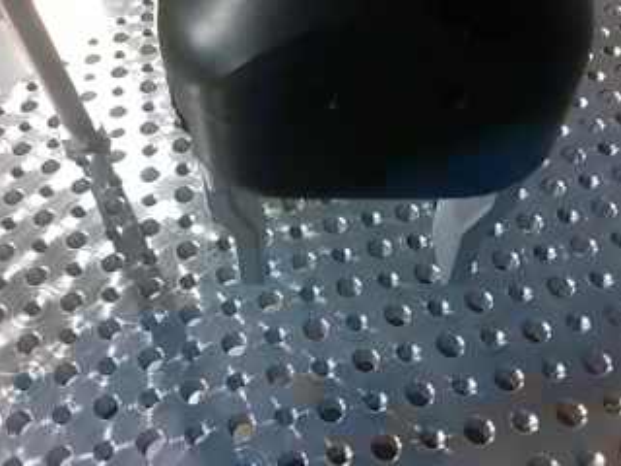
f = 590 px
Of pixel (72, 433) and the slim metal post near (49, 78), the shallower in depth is pixel (72, 433).
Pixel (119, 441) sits 182 millimetres from the camera.
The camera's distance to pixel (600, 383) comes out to 181 millimetres.
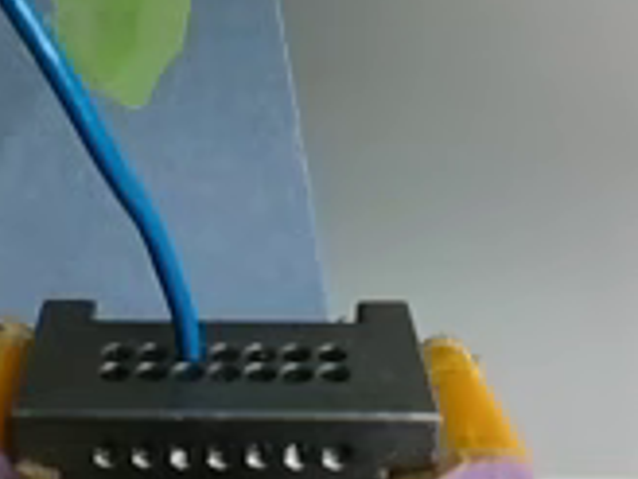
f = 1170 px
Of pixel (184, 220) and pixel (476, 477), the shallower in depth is pixel (476, 477).
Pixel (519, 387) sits 753 millimetres from the camera.
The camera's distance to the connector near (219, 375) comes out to 117 millimetres.
